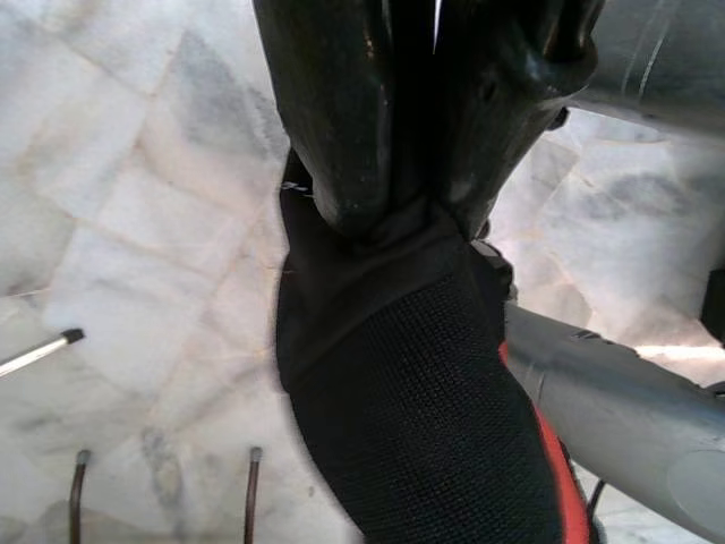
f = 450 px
The spot at pixel (645, 400) — depth (m)? Number only.
Answer: 0.292
Tell me how far into the scene the spot at pixel (235, 39) sits, measured from the camera. (Unit: m) Number only.
Answer: 0.742
Let me know the depth of the spot at pixel (95, 161). (Unit: m) Number only.
Answer: 0.793
The spot at pixel (93, 129) and the spot at pixel (151, 402): which of them is farther from the lens?
Answer: spot at pixel (151, 402)
Estimate the camera's range to the spot at pixel (173, 222). (Unit: m) Number only.
Answer: 0.842
camera to the spot at pixel (179, 111) distance pls
(Unit: m) Number only.
Answer: 0.773
